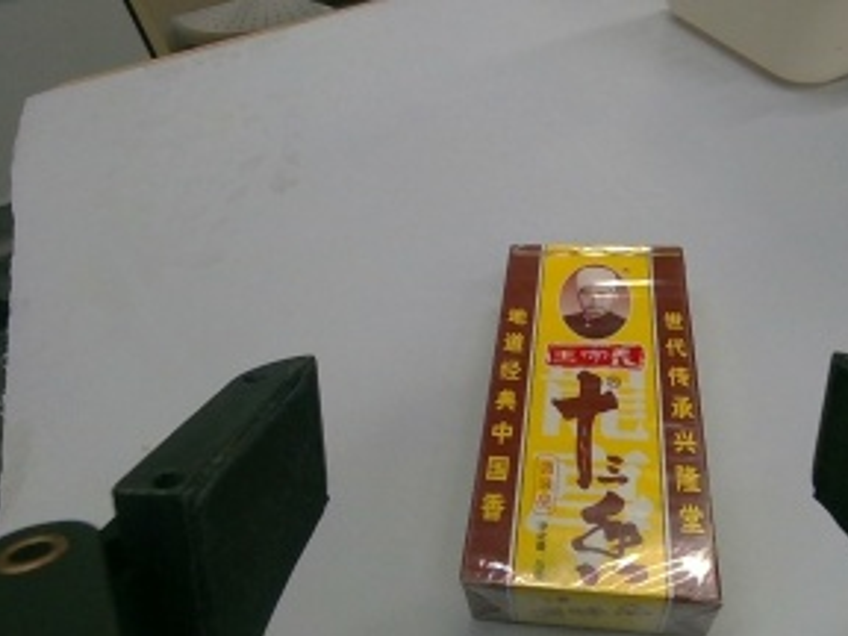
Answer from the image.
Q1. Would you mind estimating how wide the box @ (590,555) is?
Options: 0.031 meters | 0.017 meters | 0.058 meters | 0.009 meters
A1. 0.058 meters

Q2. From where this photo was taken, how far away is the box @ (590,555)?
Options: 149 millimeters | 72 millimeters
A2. 149 millimeters

